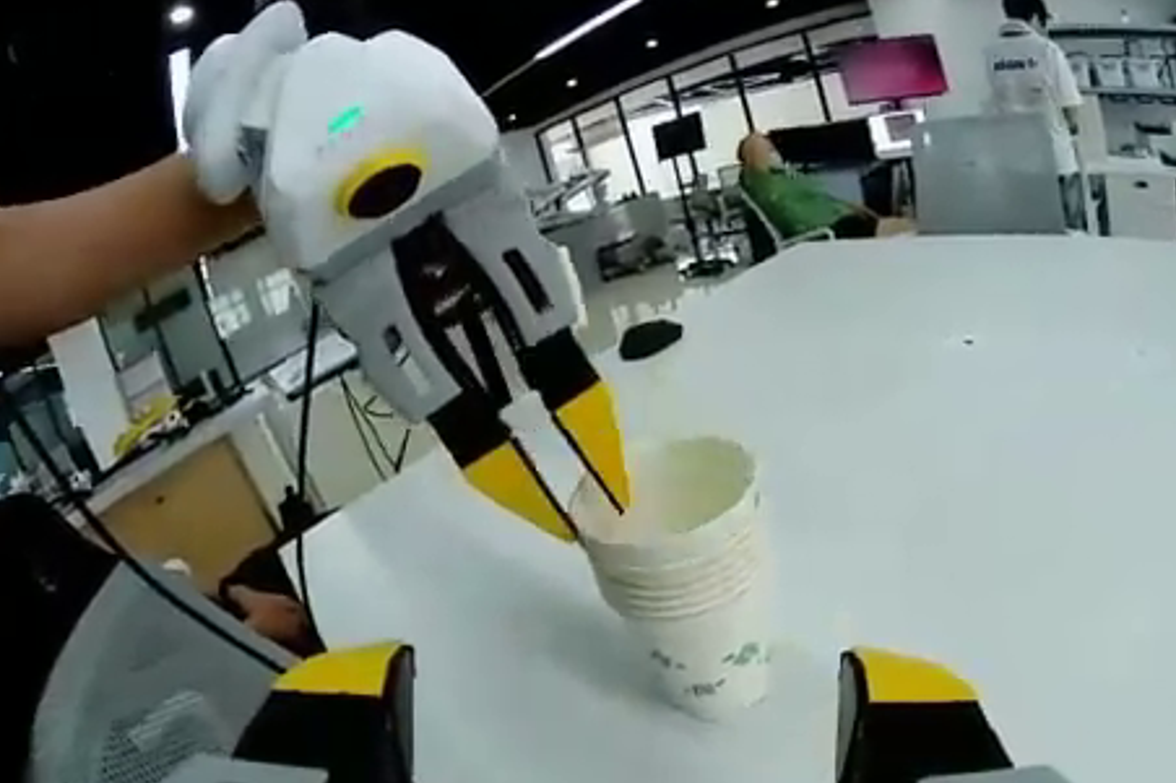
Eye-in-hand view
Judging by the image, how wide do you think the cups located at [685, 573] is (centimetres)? 6.4
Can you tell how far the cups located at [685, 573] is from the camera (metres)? 0.180
